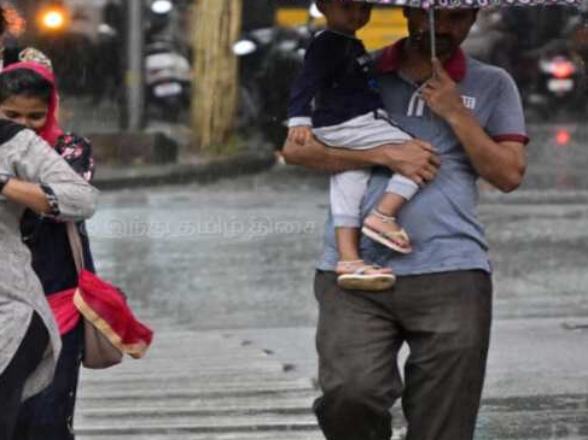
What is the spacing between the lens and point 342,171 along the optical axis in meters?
14.6

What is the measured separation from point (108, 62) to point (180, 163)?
21.0 m

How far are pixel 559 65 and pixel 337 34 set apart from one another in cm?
5065

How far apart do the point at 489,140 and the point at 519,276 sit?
674 inches

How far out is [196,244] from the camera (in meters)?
36.2

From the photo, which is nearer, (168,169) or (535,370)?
(535,370)

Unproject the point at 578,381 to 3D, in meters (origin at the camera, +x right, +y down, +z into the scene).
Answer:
(1.27, 0.72, 22.90)

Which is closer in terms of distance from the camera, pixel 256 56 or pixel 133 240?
pixel 133 240

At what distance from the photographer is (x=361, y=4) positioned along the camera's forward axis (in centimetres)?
1463

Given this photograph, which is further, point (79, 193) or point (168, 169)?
point (168, 169)

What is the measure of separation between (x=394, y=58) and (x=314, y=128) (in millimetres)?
333

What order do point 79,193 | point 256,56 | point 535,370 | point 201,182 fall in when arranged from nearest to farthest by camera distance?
point 79,193, point 535,370, point 201,182, point 256,56

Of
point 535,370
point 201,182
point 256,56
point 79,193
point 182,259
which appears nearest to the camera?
point 79,193

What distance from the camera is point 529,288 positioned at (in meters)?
30.3

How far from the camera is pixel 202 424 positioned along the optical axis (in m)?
20.6

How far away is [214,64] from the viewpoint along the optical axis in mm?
53558

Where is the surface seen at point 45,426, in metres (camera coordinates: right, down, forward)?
(-0.75, 0.62, 15.43)

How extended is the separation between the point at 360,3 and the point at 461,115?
1.73ft

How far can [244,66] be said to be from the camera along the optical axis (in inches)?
2320

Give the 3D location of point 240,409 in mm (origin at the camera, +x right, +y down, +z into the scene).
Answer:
(-222, 791, 21389)

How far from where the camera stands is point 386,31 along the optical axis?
56062 millimetres

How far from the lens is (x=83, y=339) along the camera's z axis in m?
15.5

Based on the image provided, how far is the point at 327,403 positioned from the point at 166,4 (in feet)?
171
